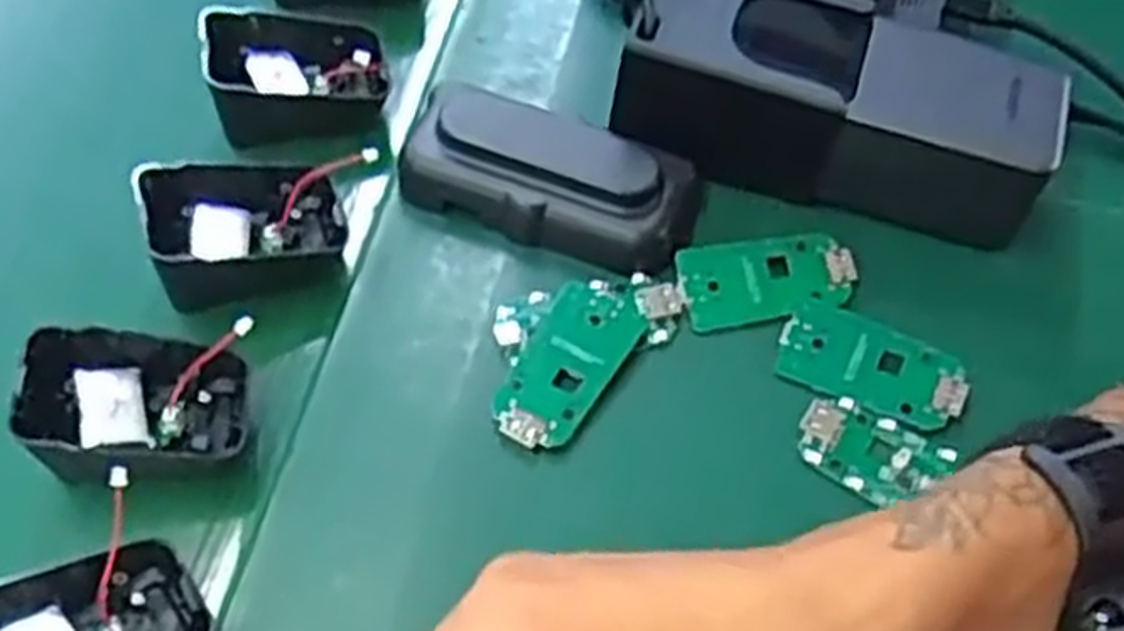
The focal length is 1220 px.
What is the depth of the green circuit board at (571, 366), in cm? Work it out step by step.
Opposite edges: (617, 288), (505, 440)
Physical size ≈ 6.4 cm
Apparent size = √((617 − 505)² + (440 − 288)²) = 189 px
Distance = focal length × physical size / apparent size = 1220 × 6.4 / 189 = 41.3 cm
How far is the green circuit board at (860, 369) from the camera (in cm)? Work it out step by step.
Opposite edges: (779, 335), (967, 398)
Physical size ≈ 6.8 cm
Apparent size = √((967 − 779)² + (398 − 335)²) = 198 px
Distance = focal length × physical size / apparent size = 1220 × 6.8 / 198 = 41.9 cm
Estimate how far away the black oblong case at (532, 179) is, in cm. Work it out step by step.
Opposite edges: (409, 132), (694, 227)
Physical size ≈ 11.0 cm
Apparent size = √((694 − 409)² + (227 − 132)²) = 300 px
Distance = focal length × physical size / apparent size = 1220 × 11.0 / 300 = 44.7 cm
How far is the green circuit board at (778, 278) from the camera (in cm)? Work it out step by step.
Opposite edges: (681, 292), (857, 271)
Physical size ≈ 6.4 cm
Apparent size = √((857 − 681)² + (292 − 271)²) = 177 px
Distance = focal length × physical size / apparent size = 1220 × 6.4 / 177 = 44.1 cm
